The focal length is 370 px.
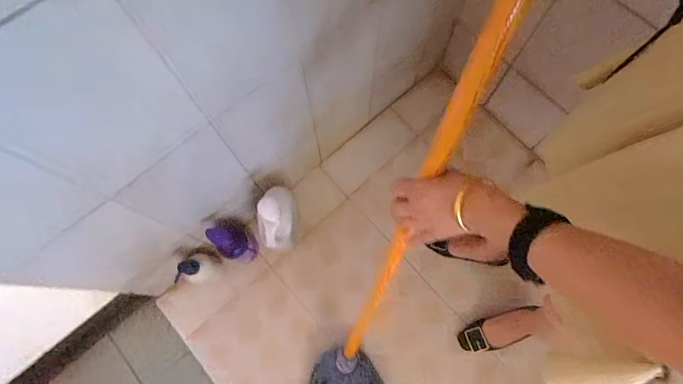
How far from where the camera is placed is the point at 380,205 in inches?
43.05

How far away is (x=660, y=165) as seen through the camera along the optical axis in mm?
356

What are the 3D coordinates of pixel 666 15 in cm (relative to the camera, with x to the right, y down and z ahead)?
(51.2, -27.9, 58.7)

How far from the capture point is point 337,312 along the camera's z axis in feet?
3.32

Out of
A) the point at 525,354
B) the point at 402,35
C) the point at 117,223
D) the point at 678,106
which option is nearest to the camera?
the point at 678,106

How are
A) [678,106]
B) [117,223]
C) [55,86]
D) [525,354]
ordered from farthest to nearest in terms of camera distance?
[525,354] → [117,223] → [55,86] → [678,106]

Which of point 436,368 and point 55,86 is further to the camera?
point 436,368

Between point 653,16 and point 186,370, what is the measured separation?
132.5 centimetres

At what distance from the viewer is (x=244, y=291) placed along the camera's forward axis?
1045mm

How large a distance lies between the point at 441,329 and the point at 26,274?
90.3 cm

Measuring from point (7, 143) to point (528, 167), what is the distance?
1.17 m

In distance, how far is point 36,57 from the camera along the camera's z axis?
1.261ft

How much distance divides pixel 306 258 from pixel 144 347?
52.4cm

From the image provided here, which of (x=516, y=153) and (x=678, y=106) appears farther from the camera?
(x=516, y=153)

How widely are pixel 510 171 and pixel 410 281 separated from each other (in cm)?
46.1

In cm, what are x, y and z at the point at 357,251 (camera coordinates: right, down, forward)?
(4.7, 16.9, 106.1)

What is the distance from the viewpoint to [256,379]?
3.132 ft

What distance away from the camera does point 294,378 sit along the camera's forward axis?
975mm

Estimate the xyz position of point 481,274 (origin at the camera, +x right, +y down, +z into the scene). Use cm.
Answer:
(38.8, 22.8, 102.9)

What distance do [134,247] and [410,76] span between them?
0.85 metres

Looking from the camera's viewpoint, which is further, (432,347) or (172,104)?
(432,347)

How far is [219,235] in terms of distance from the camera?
2.807ft

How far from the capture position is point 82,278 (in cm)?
70.9
